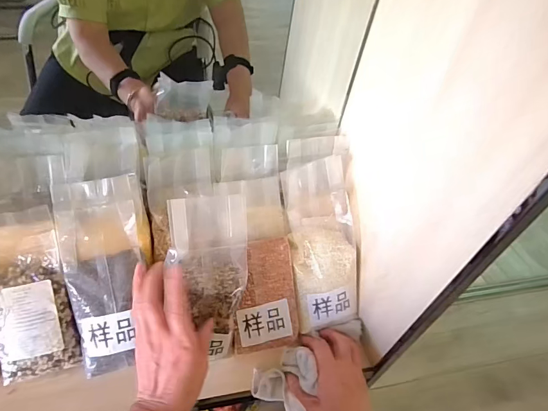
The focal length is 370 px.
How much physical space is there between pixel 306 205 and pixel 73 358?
35.6cm

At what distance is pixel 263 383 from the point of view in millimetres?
465

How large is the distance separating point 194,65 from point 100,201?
0.74 metres

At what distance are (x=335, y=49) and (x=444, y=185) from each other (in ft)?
0.96

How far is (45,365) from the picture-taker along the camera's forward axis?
1.401 feet

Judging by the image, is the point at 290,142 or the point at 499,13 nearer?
the point at 499,13

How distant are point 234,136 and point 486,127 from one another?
0.30 meters

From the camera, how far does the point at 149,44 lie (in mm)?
943

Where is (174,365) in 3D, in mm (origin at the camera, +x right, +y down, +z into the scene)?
(-103, 165, 369)

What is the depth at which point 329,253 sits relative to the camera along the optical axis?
51.0 centimetres

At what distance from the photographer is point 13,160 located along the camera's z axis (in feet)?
1.41

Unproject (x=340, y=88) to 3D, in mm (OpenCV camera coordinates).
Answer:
(94, -170, 541)

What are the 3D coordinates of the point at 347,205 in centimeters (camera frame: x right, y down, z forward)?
(9.8, 0.1, 51.0)

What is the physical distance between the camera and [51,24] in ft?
3.39

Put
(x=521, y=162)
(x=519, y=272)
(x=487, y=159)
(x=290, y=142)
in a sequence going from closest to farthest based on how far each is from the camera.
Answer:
(x=521, y=162) → (x=487, y=159) → (x=290, y=142) → (x=519, y=272)

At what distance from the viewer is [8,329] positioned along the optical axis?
1.324 feet

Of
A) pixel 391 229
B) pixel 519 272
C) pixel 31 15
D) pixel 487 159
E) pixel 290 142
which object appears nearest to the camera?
pixel 487 159

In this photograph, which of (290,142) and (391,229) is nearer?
(391,229)

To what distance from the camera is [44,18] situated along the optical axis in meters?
1.02

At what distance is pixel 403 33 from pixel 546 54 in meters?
0.16

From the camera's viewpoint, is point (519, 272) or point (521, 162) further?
point (519, 272)

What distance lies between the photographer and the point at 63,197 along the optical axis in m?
0.42

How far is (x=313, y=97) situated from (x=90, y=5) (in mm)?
571
